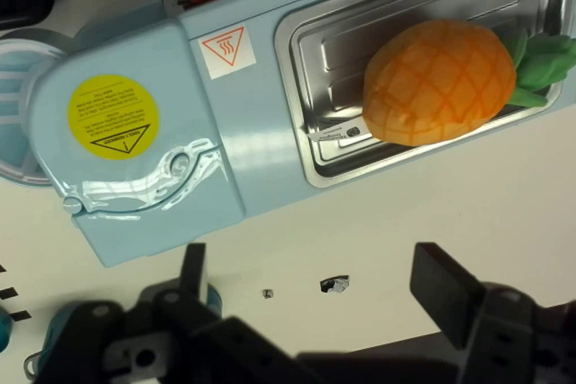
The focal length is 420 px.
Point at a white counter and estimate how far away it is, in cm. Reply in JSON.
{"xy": [362, 227], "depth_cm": 66.3}
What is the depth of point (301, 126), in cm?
33.7
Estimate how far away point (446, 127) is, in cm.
27.1
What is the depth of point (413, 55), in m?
0.268
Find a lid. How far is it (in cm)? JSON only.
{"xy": [174, 102], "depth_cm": 30.8}
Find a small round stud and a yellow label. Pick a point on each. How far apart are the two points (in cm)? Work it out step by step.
Small round stud: at (72, 205), depth ≈ 34.1 cm
Yellow label: at (113, 117), depth ≈ 30.7 cm
Gap in the image plane ≈ 7.8 cm
Depth gap = 34.1 − 30.7 = 3.4 cm
Straight-line distance = √(gap in the image plane² + depth gap²) = √(7.8² + 3.4²) = 8.5 cm
